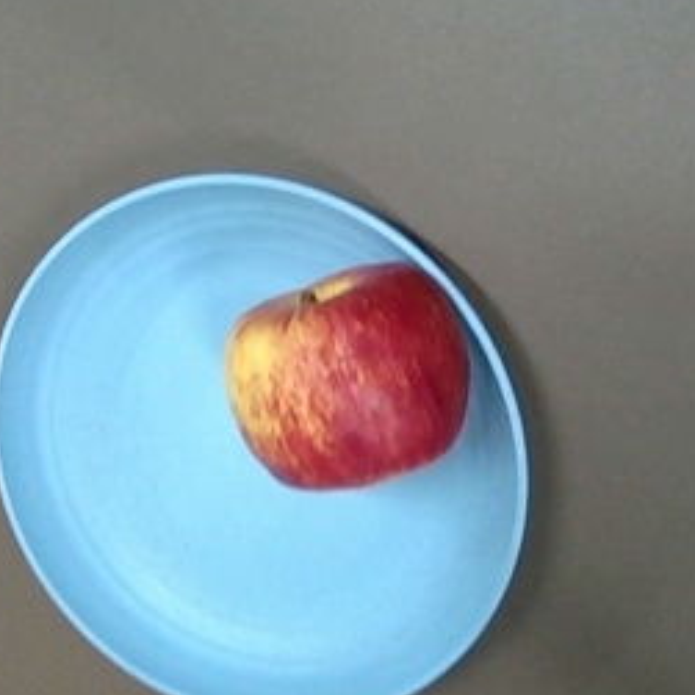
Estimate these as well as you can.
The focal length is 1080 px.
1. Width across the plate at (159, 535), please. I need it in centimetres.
It measures about 19.7 cm.
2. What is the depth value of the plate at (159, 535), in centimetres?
I'd say 41.2 cm.
